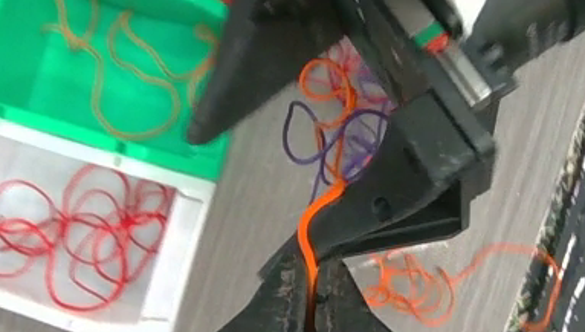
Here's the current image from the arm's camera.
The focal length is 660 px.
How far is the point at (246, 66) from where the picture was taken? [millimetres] 242 mm
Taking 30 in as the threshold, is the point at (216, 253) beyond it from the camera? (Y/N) N
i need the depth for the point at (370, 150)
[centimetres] 50.3 cm
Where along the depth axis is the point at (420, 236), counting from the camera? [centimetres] 24.3 cm
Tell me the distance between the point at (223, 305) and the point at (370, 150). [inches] 6.4 in
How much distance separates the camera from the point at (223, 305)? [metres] 0.507 m
